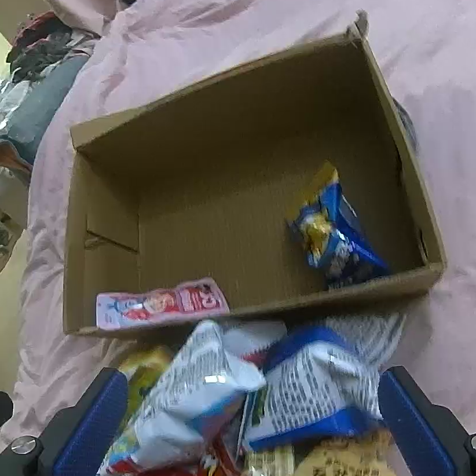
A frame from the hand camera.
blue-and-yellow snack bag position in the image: (334, 237)
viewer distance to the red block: No red block in view
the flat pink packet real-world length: 10.9 cm
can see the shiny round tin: No
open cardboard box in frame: Yes
